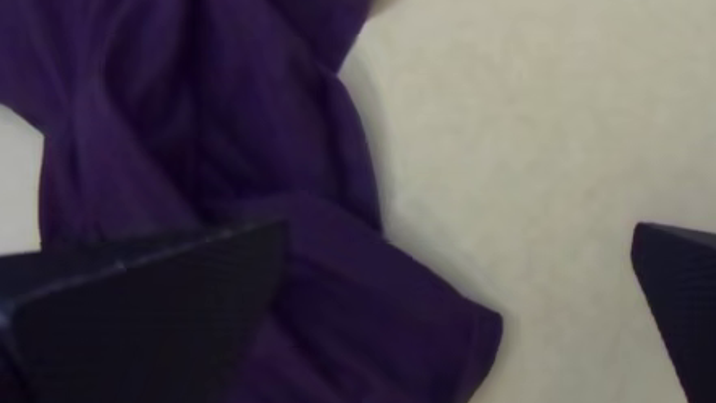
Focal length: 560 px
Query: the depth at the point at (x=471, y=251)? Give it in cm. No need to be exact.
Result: Roughly 26 cm.
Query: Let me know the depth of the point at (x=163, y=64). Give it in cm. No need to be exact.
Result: Roughly 25 cm.
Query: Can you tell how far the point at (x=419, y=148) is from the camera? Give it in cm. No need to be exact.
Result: Roughly 26 cm.
